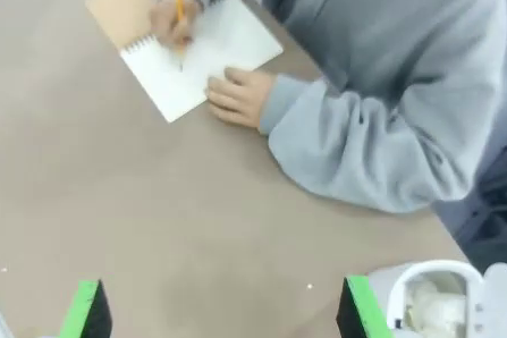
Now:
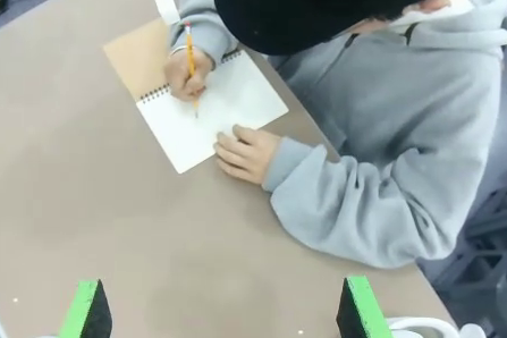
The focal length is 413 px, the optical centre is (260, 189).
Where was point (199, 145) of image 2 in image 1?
[188, 91]
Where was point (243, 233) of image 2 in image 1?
[240, 181]
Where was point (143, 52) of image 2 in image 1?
[127, 4]
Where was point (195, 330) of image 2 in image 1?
[194, 289]
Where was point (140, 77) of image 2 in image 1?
[124, 28]
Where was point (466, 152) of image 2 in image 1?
[477, 77]
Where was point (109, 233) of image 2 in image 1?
[97, 190]
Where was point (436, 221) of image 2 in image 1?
[449, 157]
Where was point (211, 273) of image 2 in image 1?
[208, 226]
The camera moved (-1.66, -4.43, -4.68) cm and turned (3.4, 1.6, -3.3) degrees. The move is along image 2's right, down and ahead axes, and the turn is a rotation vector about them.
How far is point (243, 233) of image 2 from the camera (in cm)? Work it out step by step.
Match in image 1: (240, 181)
Lens distortion: small
With the camera's turn undone = (240, 181) rotated by (-3.4, -1.6, 3.3) degrees = (228, 204)
Disparity in y = 204 - 233 = -29 px
Pixels from centre = 204 - 189 = 15 px
Depth = (focal length · move down - pixels from centre · move ahead) / disparity = (413 · (-4.43) - 15 · (-4.68)) / (-29) = (-1829.59 - (-70.2)) / (-29) = -1759.39 / (-29) = 60.7 cm
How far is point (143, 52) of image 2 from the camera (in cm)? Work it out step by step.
Match in image 1: (127, 4)
Lens distortion: too large to triangulate
Depth ≈ 67.0 cm
